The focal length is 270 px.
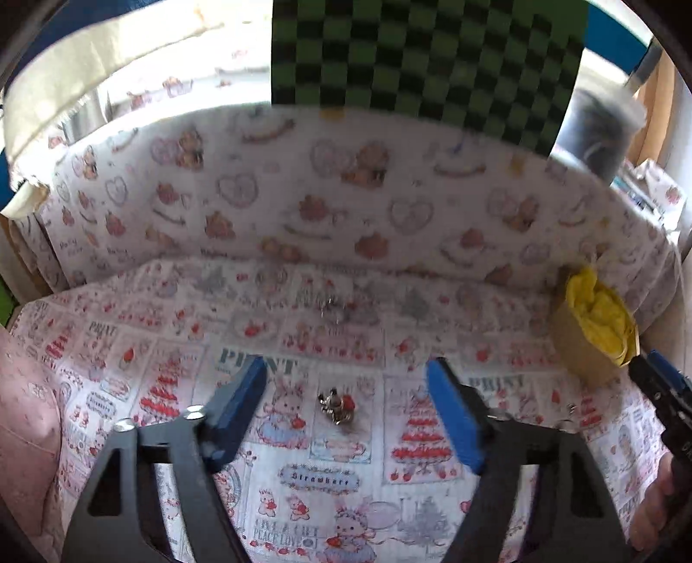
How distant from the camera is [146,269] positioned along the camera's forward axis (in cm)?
21.9

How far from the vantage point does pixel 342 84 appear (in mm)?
105

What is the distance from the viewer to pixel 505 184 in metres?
0.158

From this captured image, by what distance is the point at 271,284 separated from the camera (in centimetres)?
21.1

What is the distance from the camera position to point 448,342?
0.621 feet

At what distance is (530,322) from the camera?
0.207 m

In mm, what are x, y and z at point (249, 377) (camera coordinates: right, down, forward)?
(-35, 32, 90)

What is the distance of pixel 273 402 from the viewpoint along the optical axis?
146 millimetres

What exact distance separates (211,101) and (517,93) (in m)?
0.194

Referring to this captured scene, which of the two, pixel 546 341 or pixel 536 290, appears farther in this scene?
pixel 536 290

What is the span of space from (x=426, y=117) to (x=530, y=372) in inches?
7.90

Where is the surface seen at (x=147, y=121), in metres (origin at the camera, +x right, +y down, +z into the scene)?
(-0.151, -0.128, 0.130)

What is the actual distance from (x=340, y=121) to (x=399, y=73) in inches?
2.00

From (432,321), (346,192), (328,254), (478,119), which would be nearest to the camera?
(478,119)

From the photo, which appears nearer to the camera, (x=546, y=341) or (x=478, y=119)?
(x=478, y=119)

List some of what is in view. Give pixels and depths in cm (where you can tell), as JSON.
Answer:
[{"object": "green checkered box", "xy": [426, 65]}, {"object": "printed cloth", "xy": [303, 484], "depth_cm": 11.5}, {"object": "small metal trinket", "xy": [337, 405], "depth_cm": 15.1}]

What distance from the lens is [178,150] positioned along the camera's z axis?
0.490ft

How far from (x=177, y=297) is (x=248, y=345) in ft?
0.283
